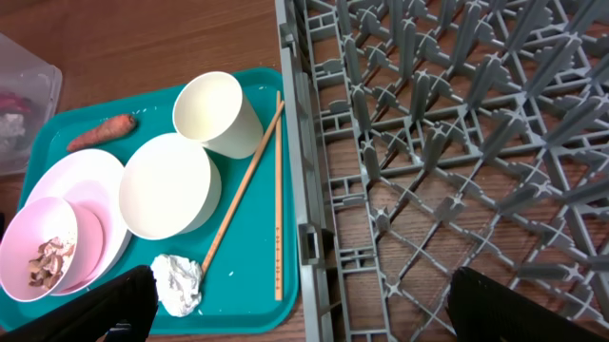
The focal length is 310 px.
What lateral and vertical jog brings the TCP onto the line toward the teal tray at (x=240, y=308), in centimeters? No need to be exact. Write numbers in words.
left: six centimetres, down: nineteen centimetres
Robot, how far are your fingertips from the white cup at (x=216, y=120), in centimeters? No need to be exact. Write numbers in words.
twenty-eight centimetres
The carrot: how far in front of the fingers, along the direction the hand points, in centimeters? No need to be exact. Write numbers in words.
thirty-three centimetres
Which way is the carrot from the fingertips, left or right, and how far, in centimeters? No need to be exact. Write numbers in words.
left: twenty-five centimetres
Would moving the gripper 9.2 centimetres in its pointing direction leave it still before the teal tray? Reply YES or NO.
YES
